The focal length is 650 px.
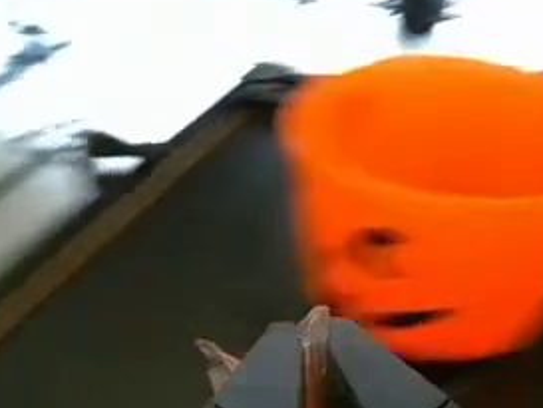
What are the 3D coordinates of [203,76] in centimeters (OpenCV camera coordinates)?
(-29.8, -54.5, 279.6)

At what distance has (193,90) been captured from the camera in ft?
8.806

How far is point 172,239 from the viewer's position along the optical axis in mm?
493

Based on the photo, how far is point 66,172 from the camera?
2.178 metres

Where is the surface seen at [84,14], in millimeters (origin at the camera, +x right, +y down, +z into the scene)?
(-1018, -1020, 3467)

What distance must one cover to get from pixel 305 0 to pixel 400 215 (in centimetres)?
209.2

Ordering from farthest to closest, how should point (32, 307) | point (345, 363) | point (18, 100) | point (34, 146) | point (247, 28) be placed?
point (247, 28) > point (18, 100) > point (34, 146) > point (32, 307) > point (345, 363)

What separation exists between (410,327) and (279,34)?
2953 millimetres

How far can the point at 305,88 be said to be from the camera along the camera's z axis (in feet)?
2.245

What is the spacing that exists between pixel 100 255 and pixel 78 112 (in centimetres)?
219.2

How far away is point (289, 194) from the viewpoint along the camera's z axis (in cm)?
54.1

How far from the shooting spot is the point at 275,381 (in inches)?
3.08

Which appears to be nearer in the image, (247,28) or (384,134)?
(384,134)

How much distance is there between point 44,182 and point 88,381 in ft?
6.135

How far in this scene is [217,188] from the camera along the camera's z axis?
0.553 meters

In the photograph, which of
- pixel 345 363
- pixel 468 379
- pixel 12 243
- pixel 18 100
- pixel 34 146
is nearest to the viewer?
pixel 345 363

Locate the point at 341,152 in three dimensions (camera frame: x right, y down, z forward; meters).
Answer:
(0.044, -0.033, 0.427)

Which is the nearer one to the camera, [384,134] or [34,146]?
[384,134]

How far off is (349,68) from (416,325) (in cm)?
16.7

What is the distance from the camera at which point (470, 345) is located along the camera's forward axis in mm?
364

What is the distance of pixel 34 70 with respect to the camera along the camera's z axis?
9.493ft

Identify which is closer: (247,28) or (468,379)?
(468,379)
